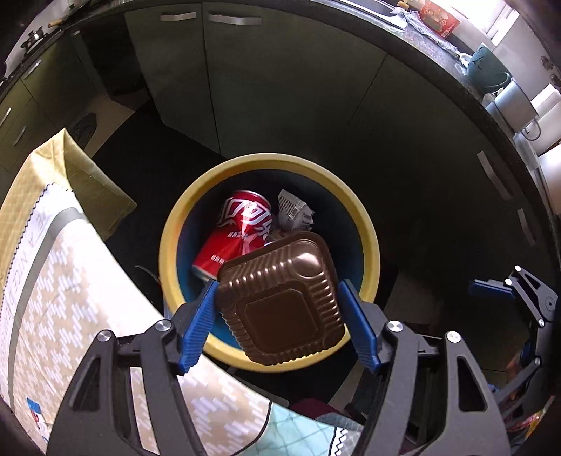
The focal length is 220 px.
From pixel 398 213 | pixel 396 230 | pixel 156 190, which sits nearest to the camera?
pixel 398 213

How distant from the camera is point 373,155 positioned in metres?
0.433

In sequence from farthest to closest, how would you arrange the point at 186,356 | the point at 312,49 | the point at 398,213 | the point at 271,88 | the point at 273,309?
the point at 398,213, the point at 271,88, the point at 312,49, the point at 273,309, the point at 186,356

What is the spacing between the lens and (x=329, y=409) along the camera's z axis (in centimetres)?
35.1

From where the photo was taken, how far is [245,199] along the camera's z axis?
9.17 inches

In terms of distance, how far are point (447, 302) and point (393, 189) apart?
2.635 feet

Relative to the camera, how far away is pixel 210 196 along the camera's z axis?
227 millimetres

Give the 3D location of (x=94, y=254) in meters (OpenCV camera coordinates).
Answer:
(-0.172, 0.023, 0.146)

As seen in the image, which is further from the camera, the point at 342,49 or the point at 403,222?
the point at 403,222

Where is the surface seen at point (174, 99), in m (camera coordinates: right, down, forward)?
(-0.394, -0.493, 0.638)

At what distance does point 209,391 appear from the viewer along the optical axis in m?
0.129

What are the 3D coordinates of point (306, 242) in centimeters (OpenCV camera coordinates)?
(1.4, 0.6, 10.7)

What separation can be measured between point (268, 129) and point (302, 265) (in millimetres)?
552

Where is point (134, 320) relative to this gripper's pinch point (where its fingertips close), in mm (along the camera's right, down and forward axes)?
(-118, 39, 6)

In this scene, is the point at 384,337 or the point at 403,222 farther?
the point at 403,222

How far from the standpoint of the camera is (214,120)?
656 mm

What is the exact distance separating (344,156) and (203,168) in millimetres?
625

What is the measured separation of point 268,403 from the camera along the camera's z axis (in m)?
0.151

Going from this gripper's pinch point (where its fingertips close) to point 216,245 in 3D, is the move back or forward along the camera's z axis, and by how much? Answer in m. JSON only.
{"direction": "forward", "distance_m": 0.087}

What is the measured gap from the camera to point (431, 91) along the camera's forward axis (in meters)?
0.225

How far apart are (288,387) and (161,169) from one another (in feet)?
3.586

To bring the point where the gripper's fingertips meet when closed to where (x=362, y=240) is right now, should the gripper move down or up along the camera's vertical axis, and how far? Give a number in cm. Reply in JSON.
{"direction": "up", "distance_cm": 2.3}

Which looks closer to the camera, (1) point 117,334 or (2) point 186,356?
(2) point 186,356

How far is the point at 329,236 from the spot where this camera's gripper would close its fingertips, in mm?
166

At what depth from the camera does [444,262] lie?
0.589m

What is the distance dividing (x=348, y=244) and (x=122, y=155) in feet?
3.831

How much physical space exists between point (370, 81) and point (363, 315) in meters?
0.375
